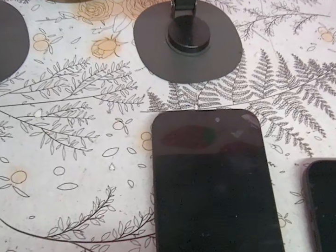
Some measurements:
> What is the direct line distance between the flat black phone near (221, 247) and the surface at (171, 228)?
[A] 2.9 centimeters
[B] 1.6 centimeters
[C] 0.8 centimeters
[A] 2.9 centimeters
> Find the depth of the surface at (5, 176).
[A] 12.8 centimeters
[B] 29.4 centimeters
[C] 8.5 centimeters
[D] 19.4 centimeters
[D] 19.4 centimeters
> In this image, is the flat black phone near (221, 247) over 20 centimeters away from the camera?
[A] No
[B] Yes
[A] No
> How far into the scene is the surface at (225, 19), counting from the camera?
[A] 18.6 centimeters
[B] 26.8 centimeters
[B] 26.8 centimeters
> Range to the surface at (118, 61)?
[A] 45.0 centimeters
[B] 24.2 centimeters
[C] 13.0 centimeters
[B] 24.2 centimeters
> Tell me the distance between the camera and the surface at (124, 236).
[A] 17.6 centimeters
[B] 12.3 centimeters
[A] 17.6 centimeters
